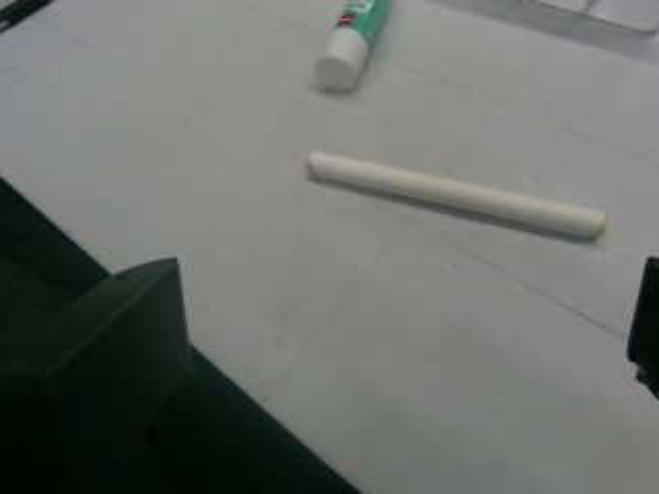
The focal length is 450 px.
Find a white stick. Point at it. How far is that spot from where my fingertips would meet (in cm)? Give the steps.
Where the fingertips would meet: pixel (401, 272), depth ≈ 11.2 cm
White stick: pixel (559, 217), depth ≈ 20.4 cm
Ahead = object depth - fingertip depth = 20.4 - 11.2 = 9.2 cm
Right of the fingertips ≈ 7.9 cm
Down from the fingertips ≈ -2.0 cm
Distance = sqrt(ahead^2 + right^2 + down^2) = sqrt(9.2^2 + 7.9^2 + (-2.0)^2) = 12.3 cm
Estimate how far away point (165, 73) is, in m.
0.307
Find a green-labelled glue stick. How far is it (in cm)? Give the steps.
Pixel: (353, 38)
Edges: (334, 33), (370, 49)
Span in pixels = sqrt((370 - 334)^2 + (49 - 33)^2) = 39 px
Physical span ≈ 2.3 cm
Depth = focal length * physical span / span in pixels = 450 * 2.3 / 39 = 26.5 cm
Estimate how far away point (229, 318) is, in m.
0.211
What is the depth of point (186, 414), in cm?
19.0
